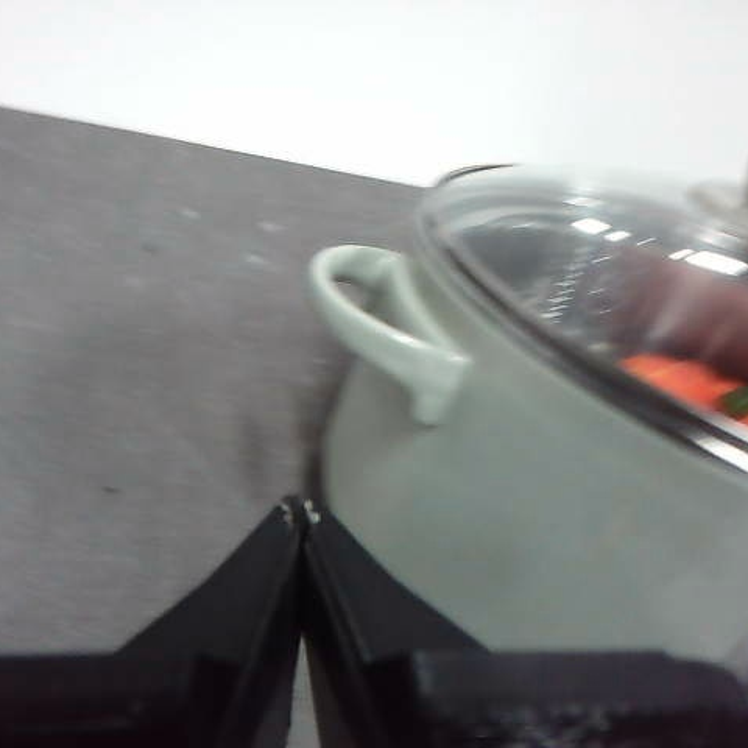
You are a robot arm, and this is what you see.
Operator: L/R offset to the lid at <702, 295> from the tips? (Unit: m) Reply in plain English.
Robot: Measured sideways from the fingers, the position of the lid at <702, 295> is 0.176 m right.
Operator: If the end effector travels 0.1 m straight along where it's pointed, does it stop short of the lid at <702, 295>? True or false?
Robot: True.
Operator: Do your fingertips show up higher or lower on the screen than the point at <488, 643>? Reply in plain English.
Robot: In the picture, the fingertips appear higher than the point at <488, 643>.
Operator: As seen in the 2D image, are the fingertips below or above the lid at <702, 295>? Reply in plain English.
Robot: In the 2D image, the fingertips are below the lid at <702, 295>.
